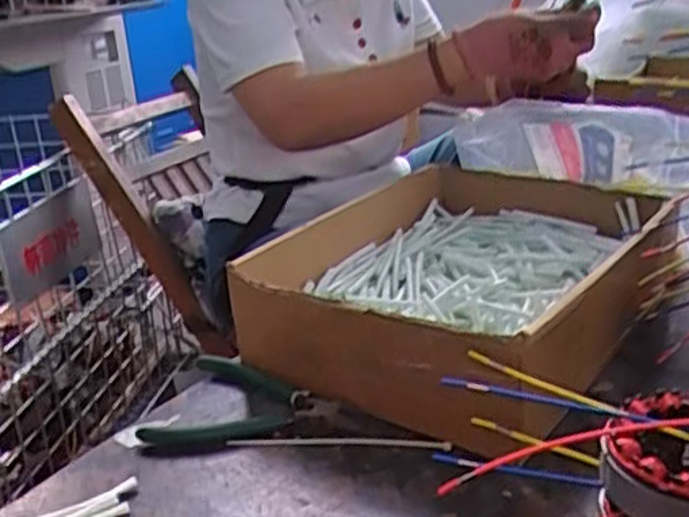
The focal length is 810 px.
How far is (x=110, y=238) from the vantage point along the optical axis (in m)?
1.333

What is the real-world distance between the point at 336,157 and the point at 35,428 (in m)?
0.564

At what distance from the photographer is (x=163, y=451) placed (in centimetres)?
53.8

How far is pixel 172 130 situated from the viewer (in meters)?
1.540

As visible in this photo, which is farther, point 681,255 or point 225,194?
point 225,194

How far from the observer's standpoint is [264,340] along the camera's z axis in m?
0.612

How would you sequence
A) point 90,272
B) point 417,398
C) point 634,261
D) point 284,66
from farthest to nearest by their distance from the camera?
1. point 90,272
2. point 284,66
3. point 634,261
4. point 417,398

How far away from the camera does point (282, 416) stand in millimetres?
561

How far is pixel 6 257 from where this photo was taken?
3.603ft

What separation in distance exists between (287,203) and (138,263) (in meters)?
0.435

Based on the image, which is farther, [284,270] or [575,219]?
[575,219]

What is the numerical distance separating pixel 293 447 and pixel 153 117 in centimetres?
100.0

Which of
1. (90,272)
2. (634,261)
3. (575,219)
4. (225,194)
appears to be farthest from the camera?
(90,272)

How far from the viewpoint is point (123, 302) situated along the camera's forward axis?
1368 mm

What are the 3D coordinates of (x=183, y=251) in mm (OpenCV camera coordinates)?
(-243, -11, 1216)

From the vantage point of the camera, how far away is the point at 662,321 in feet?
2.206

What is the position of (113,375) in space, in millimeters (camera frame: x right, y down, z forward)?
(-386, 195, 1336)

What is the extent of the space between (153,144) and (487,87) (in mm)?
704

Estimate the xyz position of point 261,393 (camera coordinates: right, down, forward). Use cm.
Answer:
(-6.2, 10.0, 60.2)

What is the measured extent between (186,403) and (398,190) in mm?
296

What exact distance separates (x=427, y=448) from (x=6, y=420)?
71.5 cm

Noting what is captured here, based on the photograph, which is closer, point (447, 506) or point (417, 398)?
point (447, 506)

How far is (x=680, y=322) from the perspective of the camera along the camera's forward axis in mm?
679
